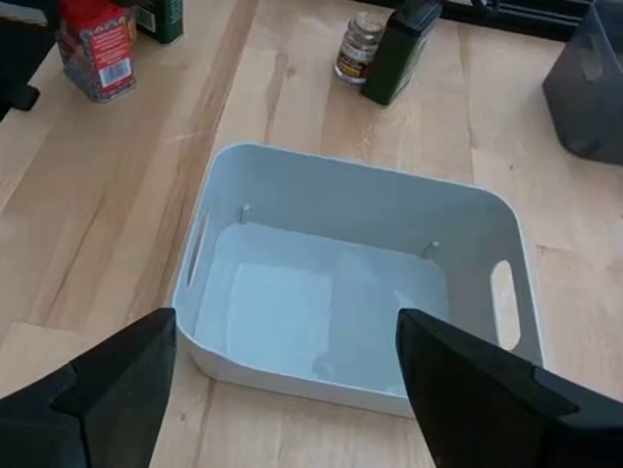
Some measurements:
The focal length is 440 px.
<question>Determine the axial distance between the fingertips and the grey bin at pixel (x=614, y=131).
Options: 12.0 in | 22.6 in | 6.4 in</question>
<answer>12.0 in</answer>
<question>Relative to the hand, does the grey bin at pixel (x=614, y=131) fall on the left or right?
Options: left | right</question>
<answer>right</answer>
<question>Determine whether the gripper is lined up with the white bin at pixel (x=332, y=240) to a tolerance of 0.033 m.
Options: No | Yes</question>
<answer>No</answer>
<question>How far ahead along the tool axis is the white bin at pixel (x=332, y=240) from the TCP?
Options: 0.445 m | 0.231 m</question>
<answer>0.231 m</answer>
